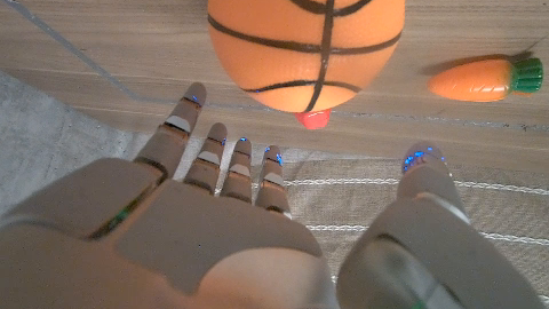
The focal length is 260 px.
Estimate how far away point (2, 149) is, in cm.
46.6
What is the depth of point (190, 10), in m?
0.26
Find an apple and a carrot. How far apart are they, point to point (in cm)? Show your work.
Apple: pixel (316, 120), depth ≈ 33.7 cm
Carrot: pixel (485, 80), depth ≈ 26.8 cm
Offset in the image plane ≈ 16.6 cm
Depth offset = 33.7 − 26.8 = 6.9 cm
Total distance = √(offset in the image plane² + depth offset²) = √(16.6² + 6.9²) = 18.0 cm
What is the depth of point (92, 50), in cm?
35.1
